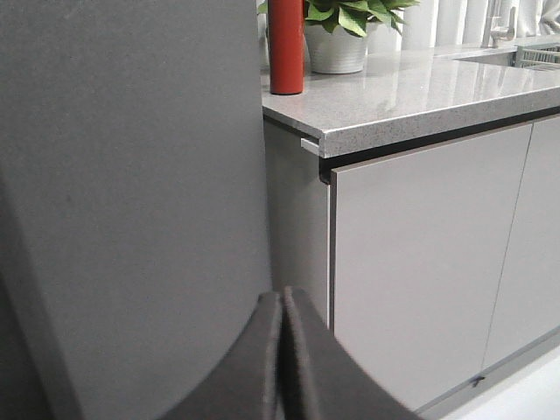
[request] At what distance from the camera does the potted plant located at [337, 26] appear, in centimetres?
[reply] 108.3 centimetres
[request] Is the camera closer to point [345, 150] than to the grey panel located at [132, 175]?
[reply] No
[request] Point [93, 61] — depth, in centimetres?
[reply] 45.7 centimetres
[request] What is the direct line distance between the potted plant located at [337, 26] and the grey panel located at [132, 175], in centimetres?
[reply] 76.0 centimetres
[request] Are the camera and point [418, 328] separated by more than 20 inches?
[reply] Yes
